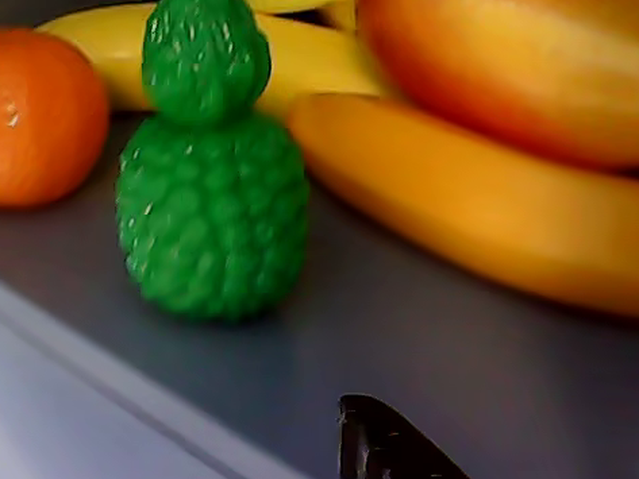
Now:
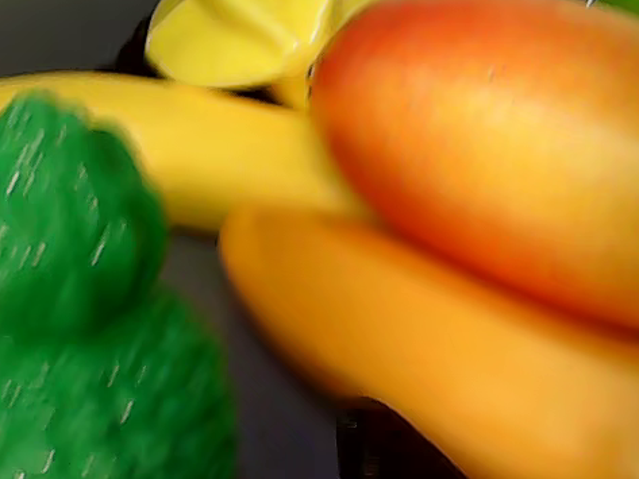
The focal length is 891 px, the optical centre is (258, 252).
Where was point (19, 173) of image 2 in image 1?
[185, 18]
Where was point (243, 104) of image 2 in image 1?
[302, 23]
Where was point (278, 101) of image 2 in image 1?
[329, 23]
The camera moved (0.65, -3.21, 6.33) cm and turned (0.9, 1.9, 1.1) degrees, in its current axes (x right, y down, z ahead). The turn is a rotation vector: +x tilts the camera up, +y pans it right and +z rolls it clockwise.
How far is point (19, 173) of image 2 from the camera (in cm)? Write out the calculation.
Match in image 1: (185, 18)
Lens distortion: small
Without the rotation = (185, 18) rotated by (-0.9, -1.9, -1.1) degrees = (151, 34)
Disparity in y = 34 - 173 = -139 px
Pixels from centre = 34 - 252 = -218 px
Depth = (focal length · move down - pixels from centre · move ahead) / disparity = (891 · (-3.21) - (-218) · 6.33) / (-139) = (-2860.11 - (-1379.94)) / (-139) = -1480.17 / (-139) = 10.6 cm
